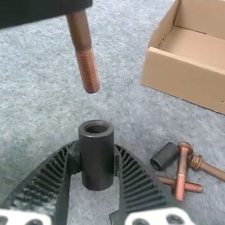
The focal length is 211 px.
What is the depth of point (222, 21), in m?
0.381
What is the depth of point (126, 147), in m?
0.270
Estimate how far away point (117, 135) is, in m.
0.279
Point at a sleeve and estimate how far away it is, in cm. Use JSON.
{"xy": [96, 155], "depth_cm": 11.4}
